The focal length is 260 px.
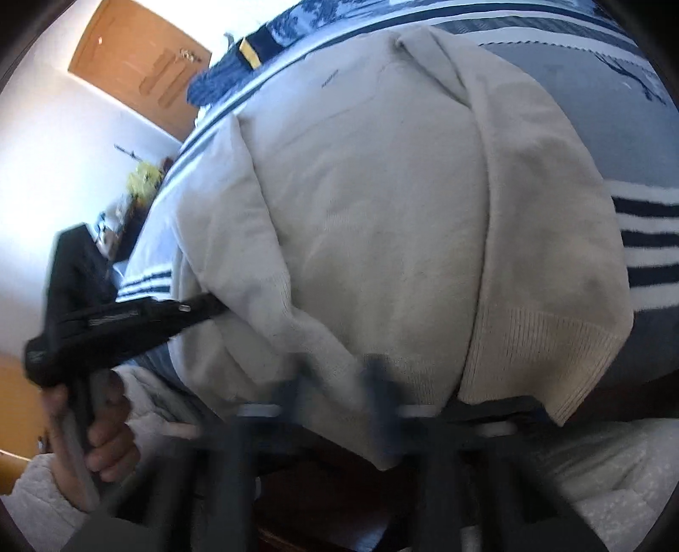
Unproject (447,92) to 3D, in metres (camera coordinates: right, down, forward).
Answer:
(0.100, -0.178, 0.165)

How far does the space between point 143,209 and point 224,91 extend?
1.03 meters

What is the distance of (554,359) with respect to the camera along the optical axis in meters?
0.10

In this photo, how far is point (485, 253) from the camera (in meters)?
0.12

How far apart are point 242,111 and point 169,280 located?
0.36 meters

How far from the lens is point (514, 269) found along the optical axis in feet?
0.38

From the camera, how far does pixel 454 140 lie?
0.15 m

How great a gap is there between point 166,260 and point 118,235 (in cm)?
135.7

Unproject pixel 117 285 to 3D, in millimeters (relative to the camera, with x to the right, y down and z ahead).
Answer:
(-1294, -48, 1154)

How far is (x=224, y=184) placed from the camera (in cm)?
25.5

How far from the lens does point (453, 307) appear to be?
12.5 cm

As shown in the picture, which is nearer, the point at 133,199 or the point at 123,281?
the point at 123,281

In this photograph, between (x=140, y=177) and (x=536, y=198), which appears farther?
(x=140, y=177)

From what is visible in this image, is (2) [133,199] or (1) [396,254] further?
(2) [133,199]

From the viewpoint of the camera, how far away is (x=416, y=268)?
0.462 feet

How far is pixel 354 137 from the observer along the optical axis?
0.655 ft

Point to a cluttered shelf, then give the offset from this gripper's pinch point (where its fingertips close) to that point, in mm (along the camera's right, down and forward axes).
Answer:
(140,187), offset (-1285, -733, 1137)

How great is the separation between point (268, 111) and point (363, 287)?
0.35 meters

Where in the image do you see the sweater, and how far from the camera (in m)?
(382,234), 0.160 m

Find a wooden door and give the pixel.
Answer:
[136, 72]
